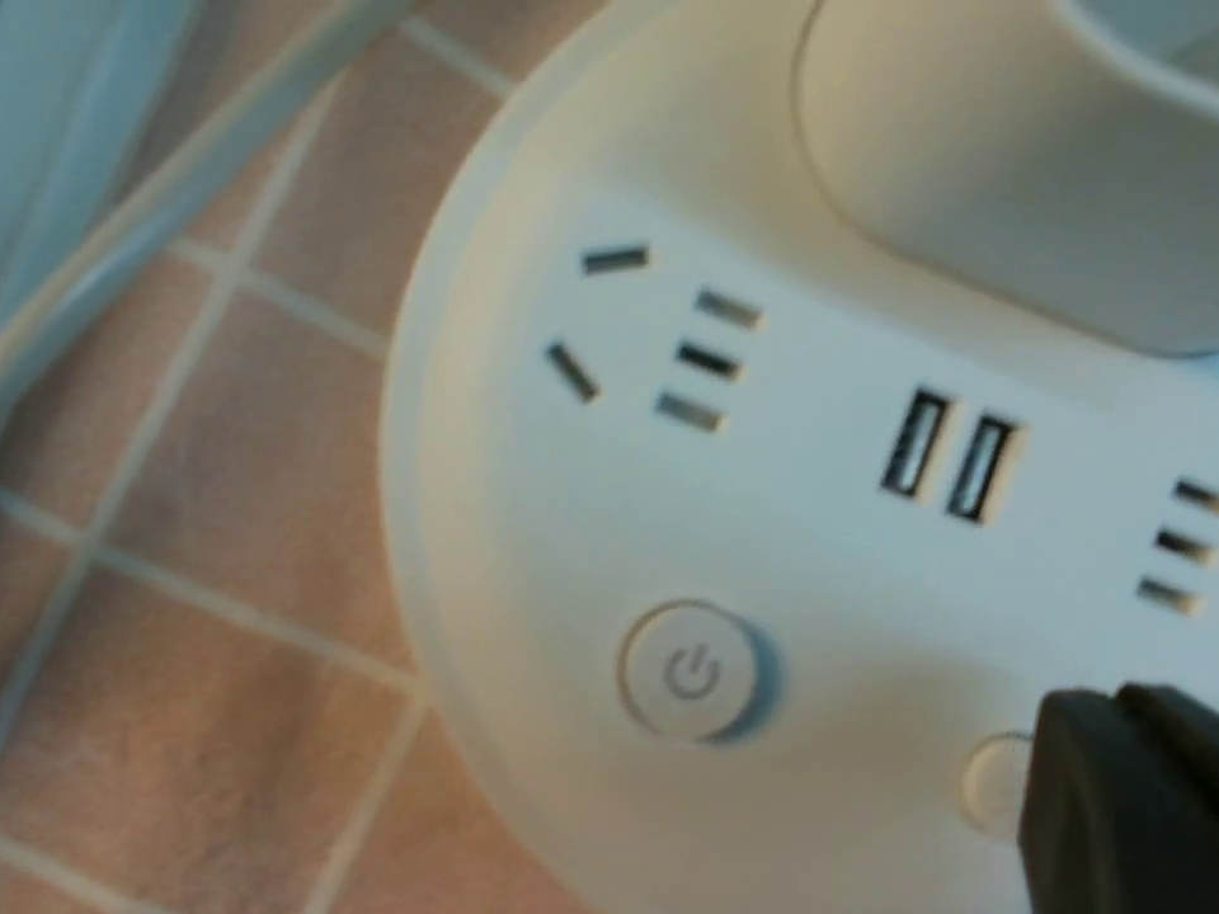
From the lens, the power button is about 0.129 m away.
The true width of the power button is 0.015 m.
